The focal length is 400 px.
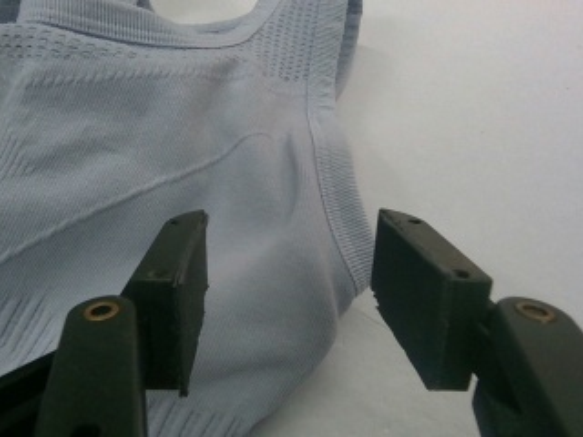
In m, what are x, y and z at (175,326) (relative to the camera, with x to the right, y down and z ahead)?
(-0.021, 0.019, 0.069)

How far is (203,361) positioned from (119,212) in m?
0.078

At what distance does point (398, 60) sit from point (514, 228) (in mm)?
122

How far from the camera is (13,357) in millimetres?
129

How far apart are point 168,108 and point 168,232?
11.0 cm

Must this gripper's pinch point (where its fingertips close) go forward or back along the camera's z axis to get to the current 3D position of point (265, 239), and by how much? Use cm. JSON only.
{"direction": "forward", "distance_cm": 4.0}

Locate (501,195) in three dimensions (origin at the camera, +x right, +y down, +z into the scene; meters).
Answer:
(0.096, -0.011, 0.192)

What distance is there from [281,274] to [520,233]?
0.114 metres

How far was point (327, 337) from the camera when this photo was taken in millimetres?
134

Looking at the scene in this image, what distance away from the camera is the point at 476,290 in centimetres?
7.2

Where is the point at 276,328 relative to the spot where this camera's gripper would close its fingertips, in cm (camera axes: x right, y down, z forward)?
(-0.3, 2.9, 1.3)

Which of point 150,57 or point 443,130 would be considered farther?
point 443,130

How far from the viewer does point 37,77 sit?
0.163m

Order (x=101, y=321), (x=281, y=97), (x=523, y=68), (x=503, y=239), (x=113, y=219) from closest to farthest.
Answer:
(x=101, y=321) < (x=113, y=219) < (x=503, y=239) < (x=281, y=97) < (x=523, y=68)

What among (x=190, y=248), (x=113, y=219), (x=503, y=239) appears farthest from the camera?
(x=503, y=239)

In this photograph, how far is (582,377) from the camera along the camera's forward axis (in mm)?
53

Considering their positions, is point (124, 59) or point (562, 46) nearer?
point (124, 59)

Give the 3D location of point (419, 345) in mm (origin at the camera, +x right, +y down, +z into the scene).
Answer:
(26, 25, 82)

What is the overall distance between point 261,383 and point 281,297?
0.027m

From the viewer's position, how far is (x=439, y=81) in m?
0.235

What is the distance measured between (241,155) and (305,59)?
71 mm

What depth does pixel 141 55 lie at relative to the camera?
0.185m

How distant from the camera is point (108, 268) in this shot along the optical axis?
0.509 ft

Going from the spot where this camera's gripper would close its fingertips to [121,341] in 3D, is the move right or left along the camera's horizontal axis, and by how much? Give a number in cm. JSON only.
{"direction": "left", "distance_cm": 2.3}

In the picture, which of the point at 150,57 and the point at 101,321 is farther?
the point at 150,57

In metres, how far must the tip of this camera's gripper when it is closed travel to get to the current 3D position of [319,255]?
0.031

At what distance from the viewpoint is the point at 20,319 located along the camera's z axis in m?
0.137
